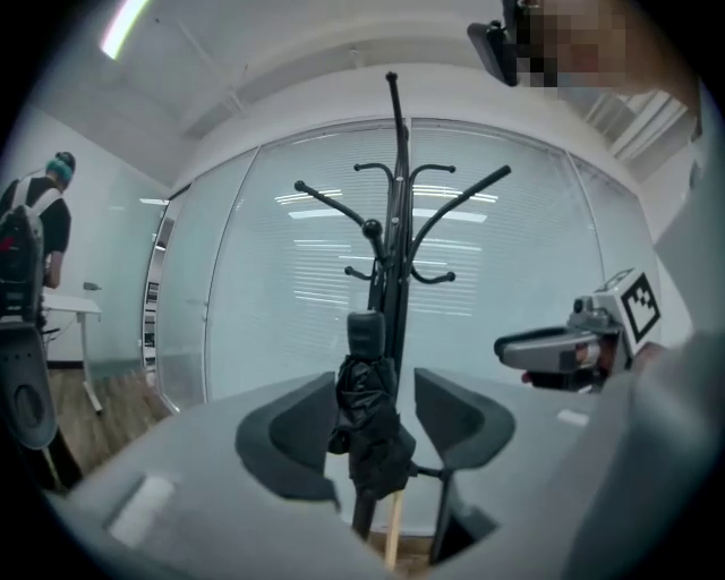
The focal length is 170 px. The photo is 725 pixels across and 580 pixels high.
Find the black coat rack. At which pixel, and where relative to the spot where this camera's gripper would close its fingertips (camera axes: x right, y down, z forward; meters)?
[394,225], offset (0.042, -0.162, 0.175)

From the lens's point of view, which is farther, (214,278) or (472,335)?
(214,278)

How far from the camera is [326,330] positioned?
727 mm

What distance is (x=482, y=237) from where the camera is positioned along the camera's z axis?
2.217 ft

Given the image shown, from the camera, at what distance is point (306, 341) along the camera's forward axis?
735 mm

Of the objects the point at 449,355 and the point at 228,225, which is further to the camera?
the point at 228,225

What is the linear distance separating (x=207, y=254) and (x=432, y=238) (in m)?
1.488

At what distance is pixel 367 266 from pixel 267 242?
59.2 centimetres

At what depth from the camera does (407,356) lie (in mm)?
668

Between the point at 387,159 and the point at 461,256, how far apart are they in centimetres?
68.2

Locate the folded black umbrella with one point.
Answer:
(368, 419)

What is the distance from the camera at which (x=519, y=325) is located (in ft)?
1.920

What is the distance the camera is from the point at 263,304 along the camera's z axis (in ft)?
2.658

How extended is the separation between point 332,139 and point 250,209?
71.8 cm

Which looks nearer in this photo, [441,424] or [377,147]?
[441,424]

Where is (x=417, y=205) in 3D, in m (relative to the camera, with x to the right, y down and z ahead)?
(0.247, -0.400, 0.758)

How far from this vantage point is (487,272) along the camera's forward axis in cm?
65.1

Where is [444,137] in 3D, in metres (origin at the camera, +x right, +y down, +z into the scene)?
(0.477, -0.920, 0.783)

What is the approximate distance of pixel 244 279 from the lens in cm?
86.5
